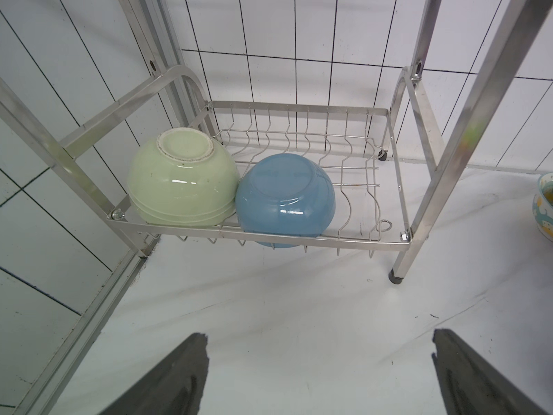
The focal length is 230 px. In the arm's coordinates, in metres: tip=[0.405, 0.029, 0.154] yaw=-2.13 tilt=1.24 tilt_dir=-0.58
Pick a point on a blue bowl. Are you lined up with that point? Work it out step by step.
Blue bowl: pixel (286, 196)
Spot straight below the gripper: (297, 394)
Offset right in the picture ≈ -0.017 m
Offset up in the picture ≈ 0.126 m
Picture right, in the arm's axes = (cos(yaw), sin(yaw)) = (cos(-2.13), sin(-2.13)) = (-0.531, -0.848)
Picture up, in the arm's axes = (-sin(yaw), cos(yaw)) = (0.848, -0.531)
Move = offset right × picture right + offset up × picture up = -0.017 × (-0.531, -0.848) + 0.126 × (0.848, -0.531) = (0.116, -0.052) m
Target = tip + move = (0.405, 0.029) + (0.116, -0.052) = (0.521, -0.023) m
Length of the move = √(0.116² + (-0.052)²) = 0.127 m
Lined up (within 0.02 m)? 0.127 ≥ 0.02, so no
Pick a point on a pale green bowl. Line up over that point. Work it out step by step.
Pale green bowl: pixel (184, 175)
Spot straight below the gripper: (297, 394)
Offset right in the picture ≈ -0.107 m
Offset up in the picture ≈ 0.133 m
Picture right, in the arm's axes = (cos(yaw), sin(yaw)) = (cos(-2.13), sin(-2.13)) = (-0.531, -0.848)
Picture up, in the arm's axes = (-sin(yaw), cos(yaw)) = (0.848, -0.531)
Move = offset right × picture right + offset up × picture up = -0.107 × (-0.531, -0.848) + 0.133 × (0.848, -0.531) = (0.170, 0.020) m
Target = tip + move = (0.405, 0.029) + (0.170, 0.020) = (0.575, 0.049) m
Length of the move = √(0.170² + 0.020²) = 0.171 m
Lined up to begin with (within 0.02 m)? 0.171 ≥ 0.02, so no
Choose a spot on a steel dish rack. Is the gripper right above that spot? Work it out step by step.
Steel dish rack: pixel (196, 113)
Spot straight below the gripper: (297, 394)
Offset right in the picture ≈ -0.168 m
Offset up in the picture ≈ 0.322 m
Picture right, in the arm's axes = (cos(yaw), sin(yaw)) = (cos(-2.13), sin(-2.13)) = (-0.531, -0.848)
Picture up, in the arm's axes = (-sin(yaw), cos(yaw)) = (0.848, -0.531)
Move = offset right × picture right + offset up × picture up = -0.168 × (-0.531, -0.848) + 0.322 × (0.848, -0.531) = (0.362, -0.029) m
Target = tip + move = (0.405, 0.029) + (0.362, -0.029) = (0.767, 0.000) m
Length of the move = √(0.362² + (-0.029)²) = 0.363 m
Lined up (within 0.02 m)? 0.363 ≥ 0.02, so no
